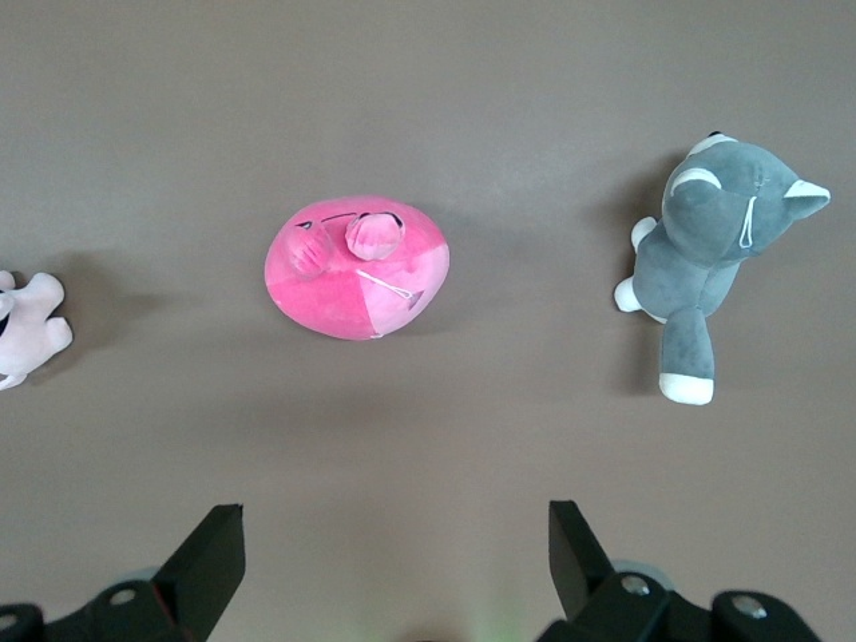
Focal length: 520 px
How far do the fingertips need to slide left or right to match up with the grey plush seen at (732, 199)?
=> Right 284mm.
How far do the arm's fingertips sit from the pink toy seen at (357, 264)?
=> 330mm.
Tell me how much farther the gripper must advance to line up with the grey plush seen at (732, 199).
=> 311mm.
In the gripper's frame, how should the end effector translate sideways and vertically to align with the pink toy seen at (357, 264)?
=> Left 53mm, then up 77mm.
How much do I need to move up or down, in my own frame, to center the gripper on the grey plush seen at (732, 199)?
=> Up 135mm.
